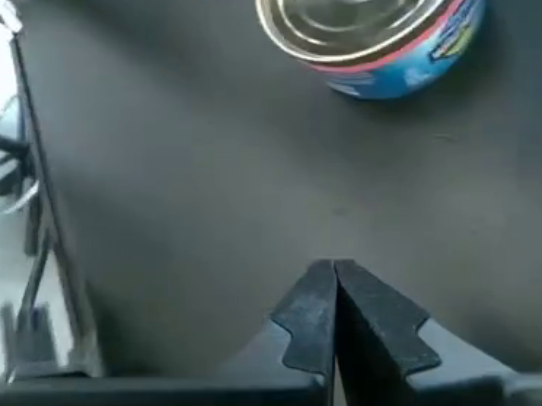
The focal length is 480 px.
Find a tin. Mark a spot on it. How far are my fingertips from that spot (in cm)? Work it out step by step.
Where the fingertips would meet: at (337, 277), depth ≈ 10.9 cm
Tin: at (379, 0), depth ≈ 17.3 cm
Forward = object depth − fingertip depth = 17.3 − 10.9 = 6.4 cm
Right of the fingertips ≈ 2.2 cm
Down from the fingertips ≈ -9.0 cm
Straight-line distance = √(forward² + right² + down²) = √(6.4² + 2.2² + (-9.0)²) = 11.3 cm
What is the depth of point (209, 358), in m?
0.224
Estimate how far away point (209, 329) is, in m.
0.228
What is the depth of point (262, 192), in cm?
23.2
